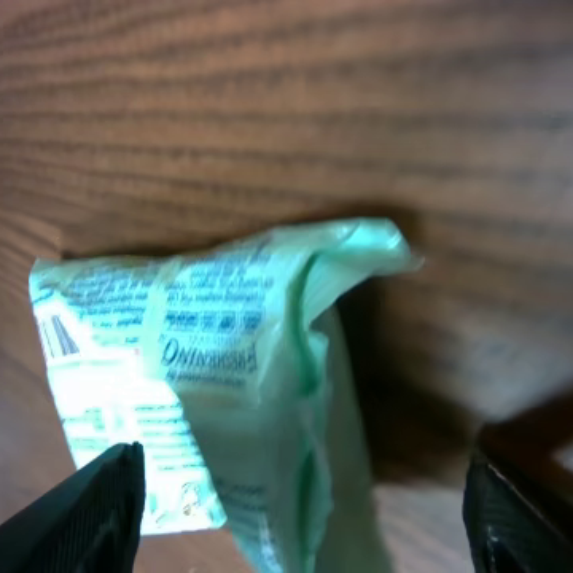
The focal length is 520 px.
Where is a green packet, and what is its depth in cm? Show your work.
Pixel: (193, 339)
Edges: (223, 245), (228, 526)
Apparent size = sqrt((228 - 223)^2 + (526 - 245)^2) = 281 px
Physical size ≈ 4.9 cm
Depth = focal length * physical size / apparent size = 520 * 4.9 / 281 = 9.1 cm
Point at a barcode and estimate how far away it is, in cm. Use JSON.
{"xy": [56, 339], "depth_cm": 11.8}
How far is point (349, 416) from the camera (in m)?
0.105
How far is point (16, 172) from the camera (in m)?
0.168
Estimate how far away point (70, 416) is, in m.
0.125
